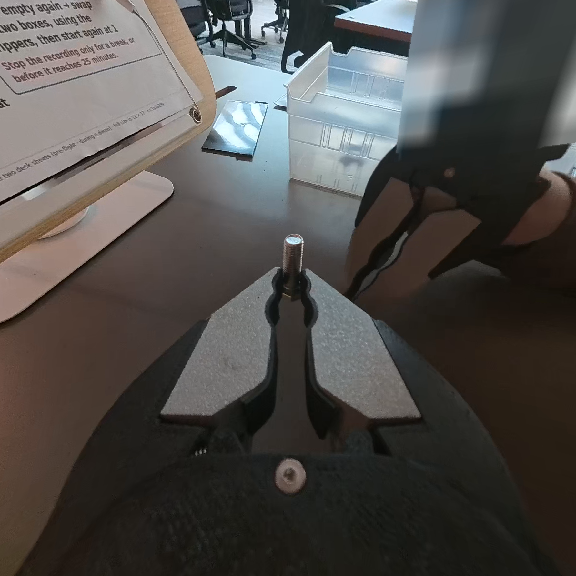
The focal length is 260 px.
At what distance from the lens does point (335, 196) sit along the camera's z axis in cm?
33.6

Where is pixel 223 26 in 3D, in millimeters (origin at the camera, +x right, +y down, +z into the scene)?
(-732, -2995, 3071)

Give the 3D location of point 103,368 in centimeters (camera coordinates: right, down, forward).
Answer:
(-13.0, 5.7, 18.5)

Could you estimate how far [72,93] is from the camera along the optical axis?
17.4cm

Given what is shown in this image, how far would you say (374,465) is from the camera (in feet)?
0.165

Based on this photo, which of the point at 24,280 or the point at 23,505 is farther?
the point at 24,280

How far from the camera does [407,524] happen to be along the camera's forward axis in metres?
0.043

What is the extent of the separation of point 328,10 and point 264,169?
1.762 m

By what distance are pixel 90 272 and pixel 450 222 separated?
11.21 inches

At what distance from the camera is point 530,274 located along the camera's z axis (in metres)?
0.222

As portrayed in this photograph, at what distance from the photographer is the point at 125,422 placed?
0.206ft

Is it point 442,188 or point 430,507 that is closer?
point 430,507

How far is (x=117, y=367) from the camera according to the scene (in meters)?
0.187

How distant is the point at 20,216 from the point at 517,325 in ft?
1.214

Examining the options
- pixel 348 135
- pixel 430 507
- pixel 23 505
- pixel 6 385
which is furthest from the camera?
pixel 348 135

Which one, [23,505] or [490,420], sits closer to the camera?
[23,505]

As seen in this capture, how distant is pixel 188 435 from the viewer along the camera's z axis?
2.35 inches

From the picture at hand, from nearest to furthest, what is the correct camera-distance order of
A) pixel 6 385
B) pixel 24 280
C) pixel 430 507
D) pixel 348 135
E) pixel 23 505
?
pixel 430 507 < pixel 23 505 < pixel 6 385 < pixel 24 280 < pixel 348 135

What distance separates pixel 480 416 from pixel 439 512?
7.35 inches

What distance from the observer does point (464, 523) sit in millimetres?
43

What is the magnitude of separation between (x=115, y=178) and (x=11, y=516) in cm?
20.1

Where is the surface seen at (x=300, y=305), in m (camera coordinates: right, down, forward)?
(0.012, 0.015, 0.230)

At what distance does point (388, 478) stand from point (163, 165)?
40.2 centimetres
